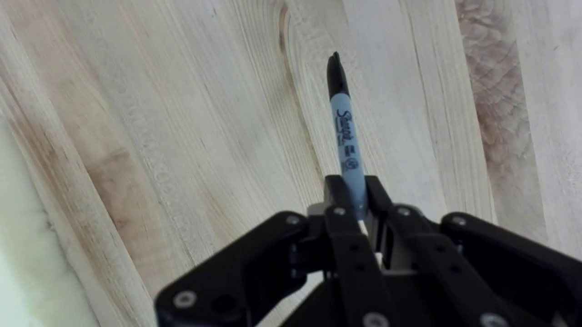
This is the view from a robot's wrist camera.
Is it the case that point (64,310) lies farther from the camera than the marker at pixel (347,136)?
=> yes
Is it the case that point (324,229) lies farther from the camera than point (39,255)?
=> no
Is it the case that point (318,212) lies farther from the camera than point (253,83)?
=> no
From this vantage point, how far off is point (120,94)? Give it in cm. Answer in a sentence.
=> The camera is 28.2 cm from point (120,94).
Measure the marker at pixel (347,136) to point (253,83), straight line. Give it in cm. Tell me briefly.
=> Somewhere around 13.2 cm.
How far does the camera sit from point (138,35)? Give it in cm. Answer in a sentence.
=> That's 27.1 cm.
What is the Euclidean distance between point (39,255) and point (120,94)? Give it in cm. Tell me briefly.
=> Around 16.9 cm, point to point.
